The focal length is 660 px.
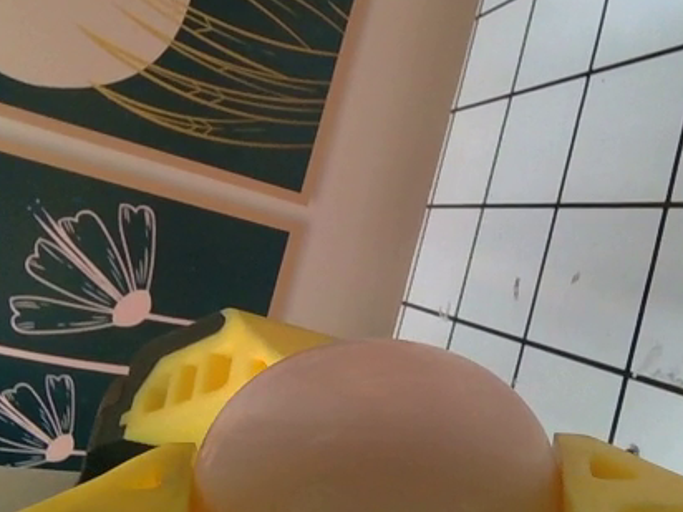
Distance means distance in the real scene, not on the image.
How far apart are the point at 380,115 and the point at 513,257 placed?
28.0cm

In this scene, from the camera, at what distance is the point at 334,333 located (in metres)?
0.712

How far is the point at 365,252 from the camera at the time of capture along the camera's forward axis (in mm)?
717

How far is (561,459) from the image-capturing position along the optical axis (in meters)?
0.082

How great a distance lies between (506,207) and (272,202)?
26.1 centimetres

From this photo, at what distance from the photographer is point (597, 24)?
47.2cm

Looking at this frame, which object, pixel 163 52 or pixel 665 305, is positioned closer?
pixel 665 305

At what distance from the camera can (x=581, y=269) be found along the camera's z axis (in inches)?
16.75

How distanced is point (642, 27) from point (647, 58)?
28 millimetres

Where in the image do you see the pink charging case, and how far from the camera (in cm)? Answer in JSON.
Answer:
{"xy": [377, 494], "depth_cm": 7.4}

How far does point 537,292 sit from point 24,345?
1.528ft

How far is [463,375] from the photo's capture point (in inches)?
3.25

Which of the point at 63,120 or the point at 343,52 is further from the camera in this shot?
the point at 343,52

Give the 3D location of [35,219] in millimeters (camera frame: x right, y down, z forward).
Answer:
(-285, -34, 616)

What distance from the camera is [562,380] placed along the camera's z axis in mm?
417

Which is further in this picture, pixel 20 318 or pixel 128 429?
pixel 20 318

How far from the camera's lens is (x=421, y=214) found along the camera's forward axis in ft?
2.213

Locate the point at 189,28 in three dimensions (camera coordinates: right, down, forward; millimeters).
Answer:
(-151, -227, 652)
